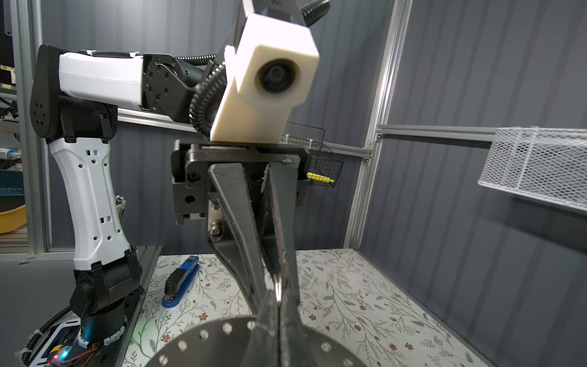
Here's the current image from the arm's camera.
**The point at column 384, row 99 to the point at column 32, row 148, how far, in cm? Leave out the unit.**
105.3

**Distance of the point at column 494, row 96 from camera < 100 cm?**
Yes

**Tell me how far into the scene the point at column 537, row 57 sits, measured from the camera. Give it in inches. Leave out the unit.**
18.7

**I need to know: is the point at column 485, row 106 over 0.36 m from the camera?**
Yes

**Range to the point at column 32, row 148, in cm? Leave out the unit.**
48.8

